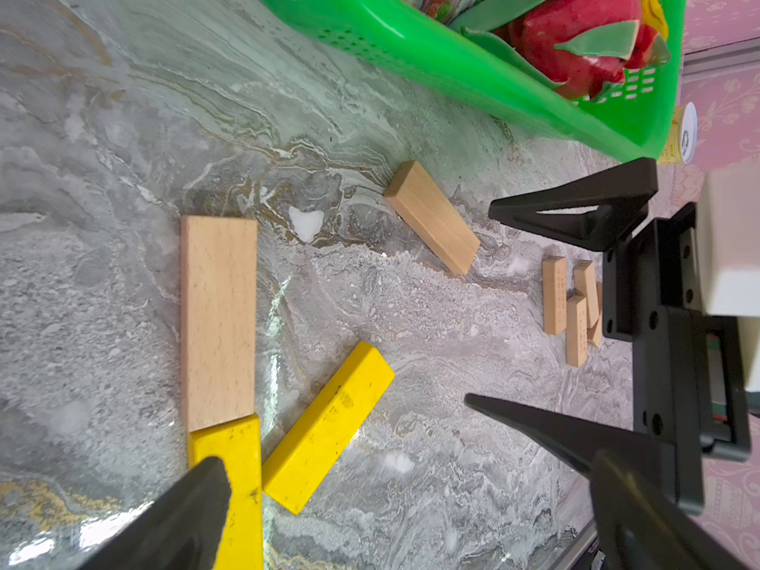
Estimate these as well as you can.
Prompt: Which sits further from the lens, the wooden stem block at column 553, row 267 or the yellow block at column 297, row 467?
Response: The wooden stem block

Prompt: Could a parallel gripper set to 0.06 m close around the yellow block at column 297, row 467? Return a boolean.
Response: True

